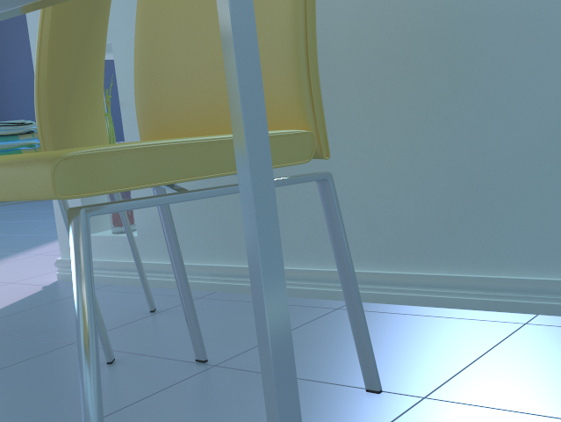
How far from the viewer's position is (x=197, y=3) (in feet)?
3.68

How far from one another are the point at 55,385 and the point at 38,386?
0.10 ft

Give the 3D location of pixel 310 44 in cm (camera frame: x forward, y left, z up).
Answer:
(98, -4, 21)

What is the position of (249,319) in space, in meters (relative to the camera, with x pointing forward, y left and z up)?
(1.55, 0.06, -0.21)

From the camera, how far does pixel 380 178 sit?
152 cm

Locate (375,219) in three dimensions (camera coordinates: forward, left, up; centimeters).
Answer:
(154, -19, -2)

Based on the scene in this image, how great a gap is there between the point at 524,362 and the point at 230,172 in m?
0.55

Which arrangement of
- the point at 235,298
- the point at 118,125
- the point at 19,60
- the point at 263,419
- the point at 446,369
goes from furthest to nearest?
the point at 19,60, the point at 118,125, the point at 235,298, the point at 446,369, the point at 263,419

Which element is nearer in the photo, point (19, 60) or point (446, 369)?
point (446, 369)

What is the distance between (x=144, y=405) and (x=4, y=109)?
18.2 ft

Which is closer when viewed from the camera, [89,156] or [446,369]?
[89,156]

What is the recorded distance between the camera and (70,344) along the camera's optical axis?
1.54 m

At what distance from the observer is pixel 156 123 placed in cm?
118

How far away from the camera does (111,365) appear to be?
1.36 metres

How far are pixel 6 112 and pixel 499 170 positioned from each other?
5518 millimetres

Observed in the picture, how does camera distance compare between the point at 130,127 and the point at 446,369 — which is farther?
the point at 130,127

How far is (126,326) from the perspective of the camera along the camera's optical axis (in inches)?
63.6

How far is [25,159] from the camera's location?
73 cm

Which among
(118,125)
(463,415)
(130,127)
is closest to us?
(463,415)

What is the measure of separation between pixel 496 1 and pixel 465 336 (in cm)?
57

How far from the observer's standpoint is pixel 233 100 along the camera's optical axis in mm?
666

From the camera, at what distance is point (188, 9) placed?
3.72 ft

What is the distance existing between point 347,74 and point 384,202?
10.4 inches
